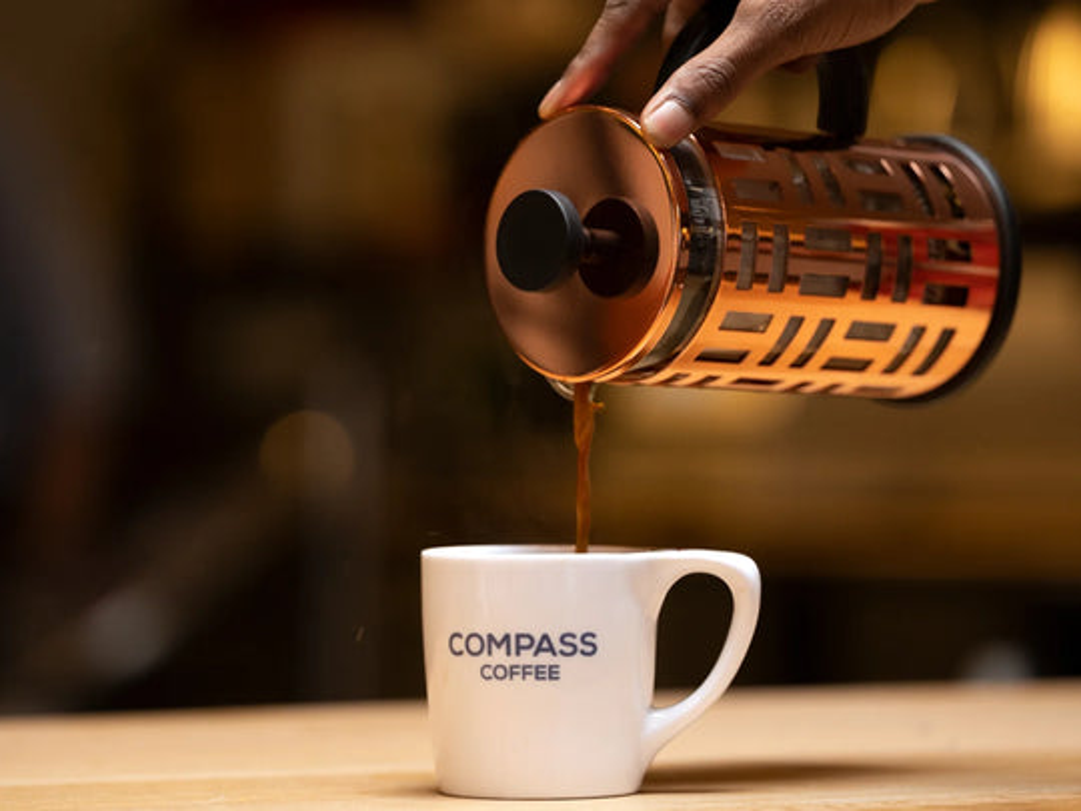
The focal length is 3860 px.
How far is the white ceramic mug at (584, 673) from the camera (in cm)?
137.2
